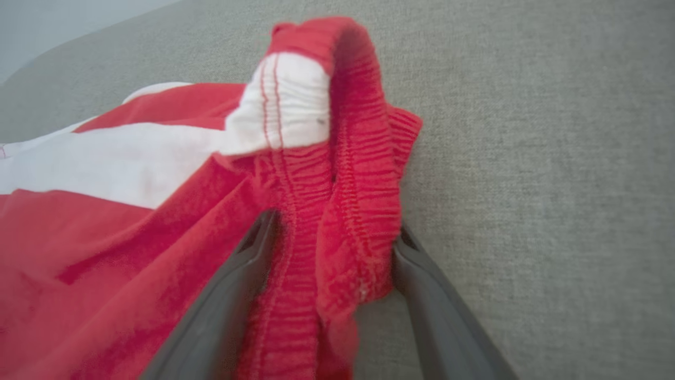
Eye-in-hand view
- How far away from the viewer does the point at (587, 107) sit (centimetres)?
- 9 centimetres.
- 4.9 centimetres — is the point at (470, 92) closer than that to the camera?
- Nope.
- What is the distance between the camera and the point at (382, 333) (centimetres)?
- 9 centimetres.
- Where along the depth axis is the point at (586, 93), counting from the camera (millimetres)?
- 91 millimetres.
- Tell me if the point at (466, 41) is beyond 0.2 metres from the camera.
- Nope.
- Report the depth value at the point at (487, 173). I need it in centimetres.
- 9 centimetres.
